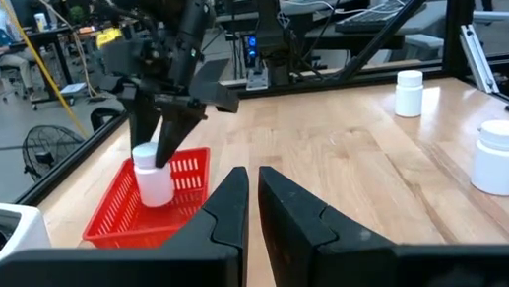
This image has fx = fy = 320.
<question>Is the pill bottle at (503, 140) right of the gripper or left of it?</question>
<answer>Right.</answer>
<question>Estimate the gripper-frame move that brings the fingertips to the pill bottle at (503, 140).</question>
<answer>10.4 inches to the right, 2.6 inches down, 7.3 inches forward.</answer>
